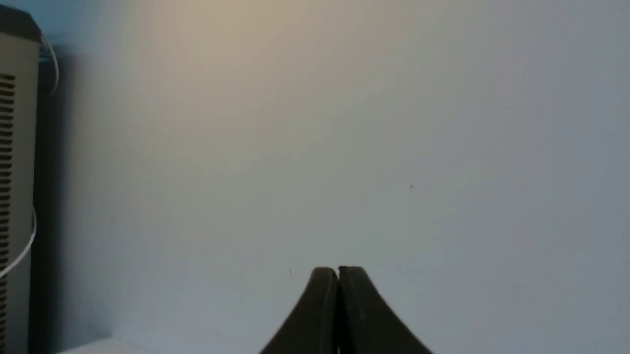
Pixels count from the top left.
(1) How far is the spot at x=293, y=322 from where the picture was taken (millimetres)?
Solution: 88
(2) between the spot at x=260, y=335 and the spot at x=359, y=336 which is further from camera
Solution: spot at x=260, y=335
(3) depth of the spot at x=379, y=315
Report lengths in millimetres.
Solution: 88
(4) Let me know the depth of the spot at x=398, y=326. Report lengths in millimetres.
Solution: 85
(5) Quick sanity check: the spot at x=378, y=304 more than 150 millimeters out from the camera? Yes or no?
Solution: No
